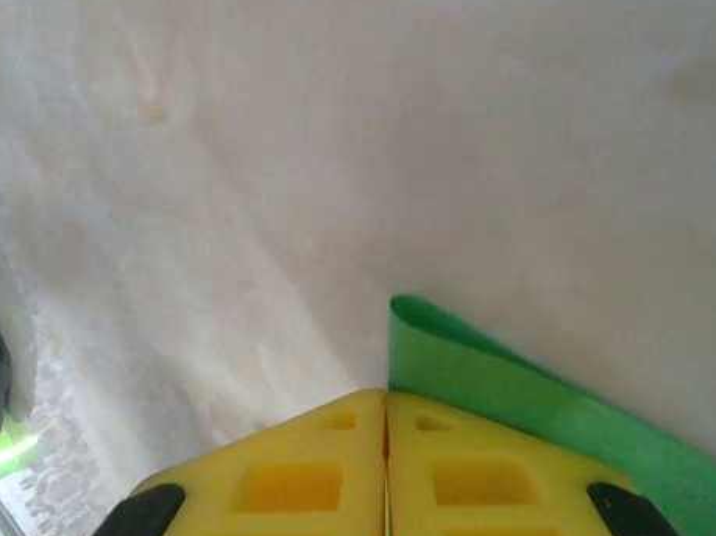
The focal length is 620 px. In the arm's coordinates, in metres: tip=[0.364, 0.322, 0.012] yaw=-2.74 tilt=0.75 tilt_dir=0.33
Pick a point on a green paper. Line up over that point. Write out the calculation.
Green paper: at (443, 360)
Going straight down, the gripper lands at: (395, 415)
Gap right in the image ≈ 0.009 m
Gap up in the image ≈ 0.016 m
Image right, in the arm's axes = (cos(yaw), sin(yaw)) = (cos(-2.74), sin(-2.74)) = (-0.920, -0.391)
Image up, in the arm's axes = (-sin(yaw), cos(yaw)) = (0.391, -0.920)
Move = gap right × image right + gap up × image up = 0.009 × (-0.920, -0.391) + 0.016 × (0.391, -0.920) = (-0.002, -0.018) m
Goal = tip + move = (0.364, 0.322) + (-0.002, -0.018) = (0.362, 0.304) m
Length of the move = √((-0.002)² + (-0.018)²) = 0.018 m
Lined up to begin with (within 0.02 m)? 0.018 < 0.02, so yes
